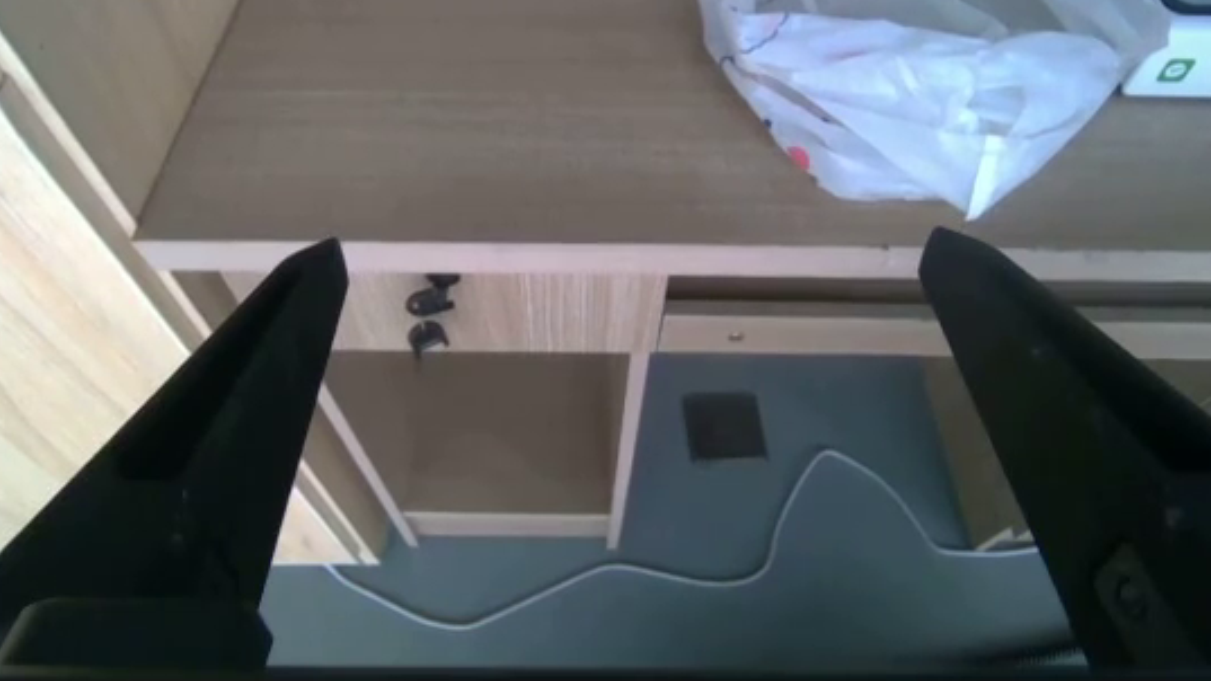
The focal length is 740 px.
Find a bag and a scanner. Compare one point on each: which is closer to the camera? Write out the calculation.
Bag: pixel (923, 7), depth ≈ 53.1 cm
Scanner: pixel (1205, 7), depth ≈ 46.0 cm
Depths: 46.0 < 53.1
Closer to the camera: scanner
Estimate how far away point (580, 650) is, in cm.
95.3
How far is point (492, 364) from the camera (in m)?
1.043
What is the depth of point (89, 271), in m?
0.437
